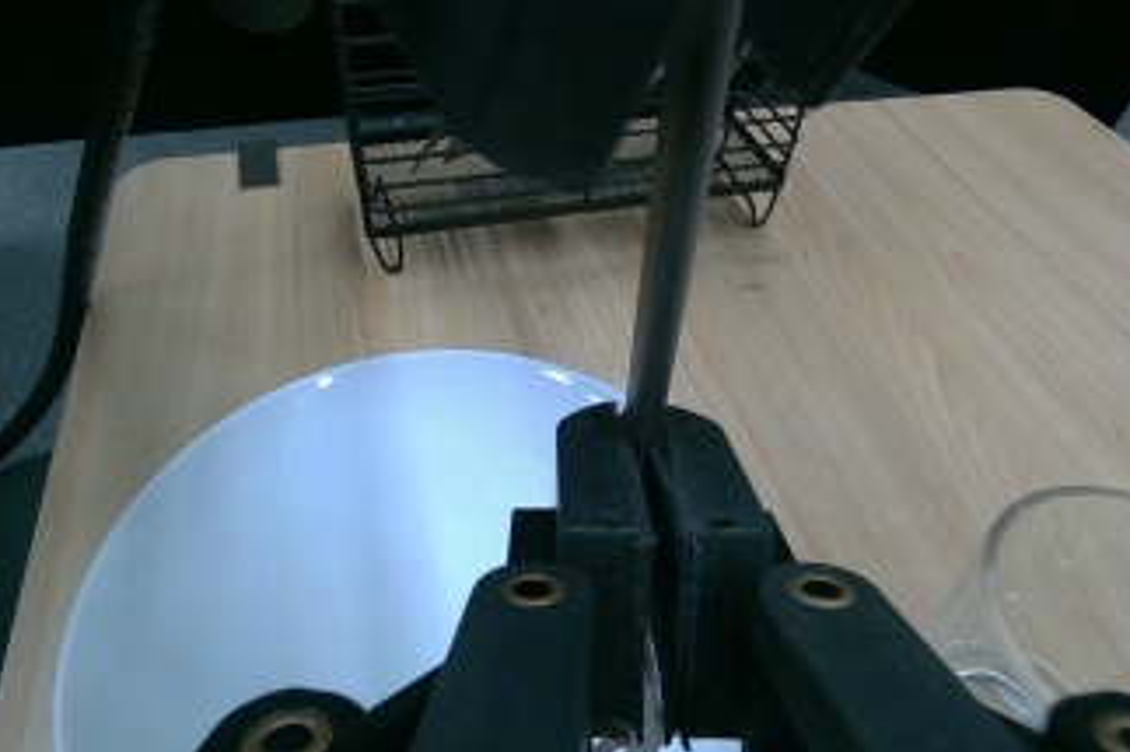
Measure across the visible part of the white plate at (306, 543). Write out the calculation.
Real size ~ 19.1 cm
Edges: (57, 695), (607, 389)
Apparent size = sqrt((607 - 57)**2 + (695 - 389)**2) = 629 px
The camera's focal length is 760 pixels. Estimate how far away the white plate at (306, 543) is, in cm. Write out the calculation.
Distance = focal length * real size / apparent size = 760 * 19.1 / 629 = 23.1 cm
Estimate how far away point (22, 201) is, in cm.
145.2
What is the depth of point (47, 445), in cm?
105.9
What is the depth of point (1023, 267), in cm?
38.5
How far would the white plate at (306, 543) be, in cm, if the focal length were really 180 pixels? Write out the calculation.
Distance = focal length * real size / apparent size = 180 * 19.1 / 629 = 5.5 cm
